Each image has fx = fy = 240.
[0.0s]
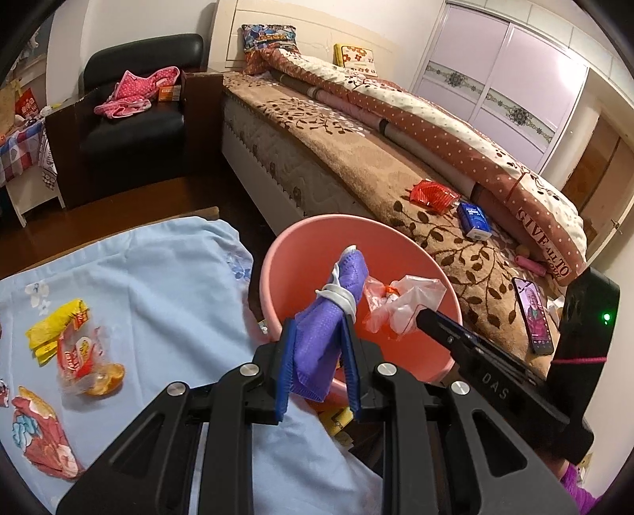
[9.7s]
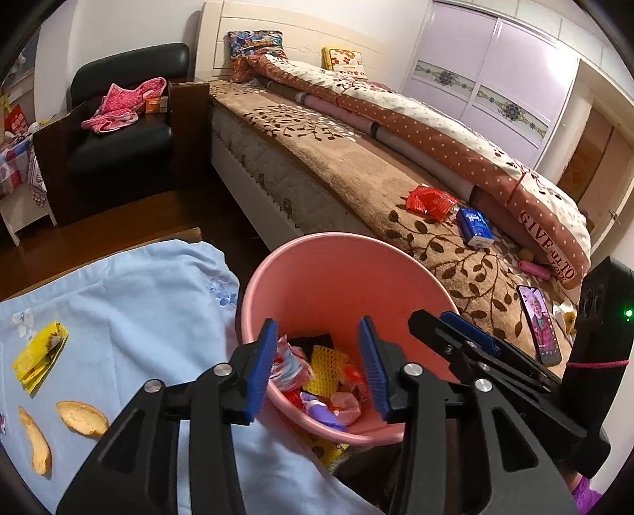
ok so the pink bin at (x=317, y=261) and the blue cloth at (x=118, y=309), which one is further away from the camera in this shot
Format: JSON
{"answer": "pink bin"}
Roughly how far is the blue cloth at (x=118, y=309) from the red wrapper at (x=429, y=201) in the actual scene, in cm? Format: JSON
{"answer_cm": 46.9}
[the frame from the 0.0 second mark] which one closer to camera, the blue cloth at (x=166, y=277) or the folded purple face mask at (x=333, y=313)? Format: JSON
{"answer": "folded purple face mask"}
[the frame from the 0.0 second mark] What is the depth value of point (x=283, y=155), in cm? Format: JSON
{"answer_cm": 65.2}
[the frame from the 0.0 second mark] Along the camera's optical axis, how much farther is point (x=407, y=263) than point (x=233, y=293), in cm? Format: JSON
{"answer_cm": 8.5}
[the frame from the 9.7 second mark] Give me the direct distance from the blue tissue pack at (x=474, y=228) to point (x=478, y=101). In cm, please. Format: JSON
{"answer_cm": 246.2}
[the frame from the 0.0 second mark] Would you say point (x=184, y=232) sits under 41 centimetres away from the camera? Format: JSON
{"answer": true}
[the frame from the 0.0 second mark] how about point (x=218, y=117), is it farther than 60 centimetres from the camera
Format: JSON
{"answer": true}
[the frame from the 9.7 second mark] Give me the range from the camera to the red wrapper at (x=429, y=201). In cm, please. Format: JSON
{"answer_cm": 38.6}
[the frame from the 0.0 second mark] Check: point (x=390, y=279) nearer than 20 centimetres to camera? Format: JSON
{"answer": false}
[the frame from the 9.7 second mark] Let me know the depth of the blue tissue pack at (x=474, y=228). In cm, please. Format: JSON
{"answer_cm": 35.3}
